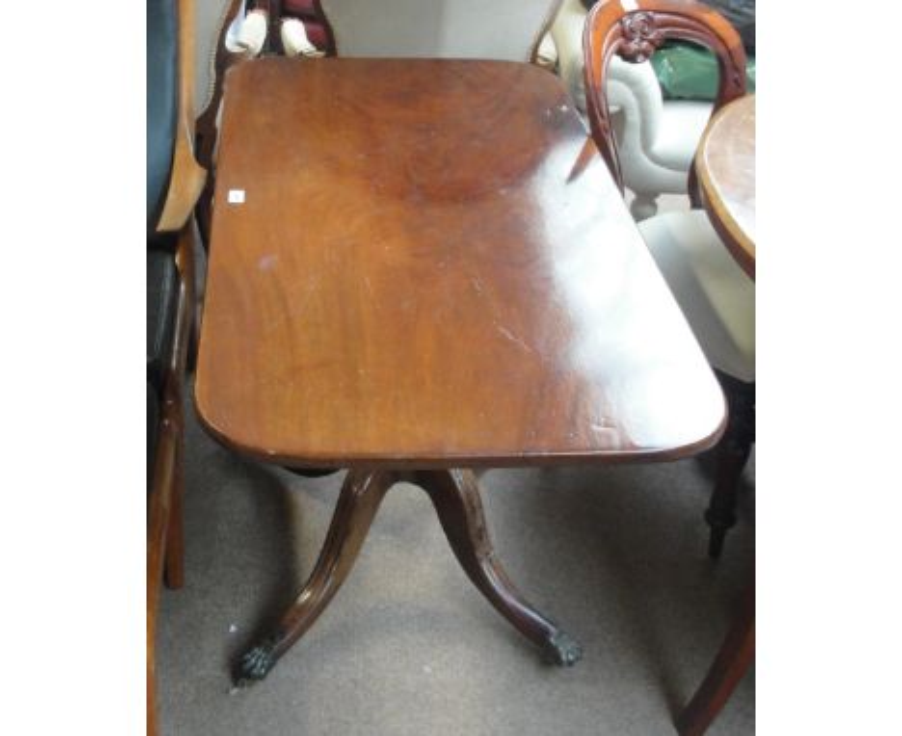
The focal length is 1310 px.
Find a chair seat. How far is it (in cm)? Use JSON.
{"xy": [706, 288], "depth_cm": 258.4}
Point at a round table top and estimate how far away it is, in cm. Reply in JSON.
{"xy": [731, 178], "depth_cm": 229.7}
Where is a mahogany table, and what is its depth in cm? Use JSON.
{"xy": [432, 301], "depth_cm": 196.7}
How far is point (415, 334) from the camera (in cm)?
191.0
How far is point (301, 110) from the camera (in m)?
2.37
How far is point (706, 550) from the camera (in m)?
2.79
